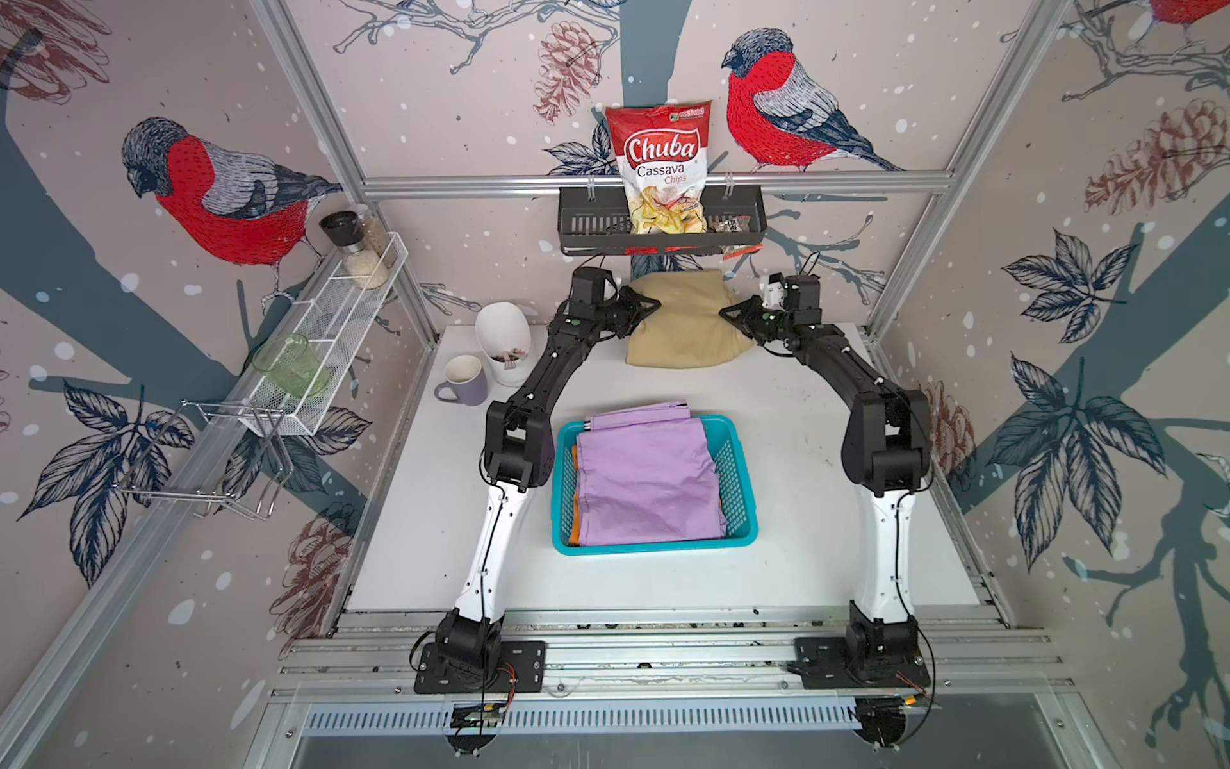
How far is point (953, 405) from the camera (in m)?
0.988
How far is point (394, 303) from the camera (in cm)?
112.5
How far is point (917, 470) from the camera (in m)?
0.620
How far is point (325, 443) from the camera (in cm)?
87.5
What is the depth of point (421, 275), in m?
1.153
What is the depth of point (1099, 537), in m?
0.687
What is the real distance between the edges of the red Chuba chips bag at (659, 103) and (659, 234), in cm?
21.7
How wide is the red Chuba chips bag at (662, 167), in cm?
15.5
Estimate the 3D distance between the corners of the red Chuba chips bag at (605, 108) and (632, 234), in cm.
21.5
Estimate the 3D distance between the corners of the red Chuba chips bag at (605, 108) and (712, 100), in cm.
18.4
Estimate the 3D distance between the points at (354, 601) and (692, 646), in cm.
59.7
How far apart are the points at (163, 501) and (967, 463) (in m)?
1.305
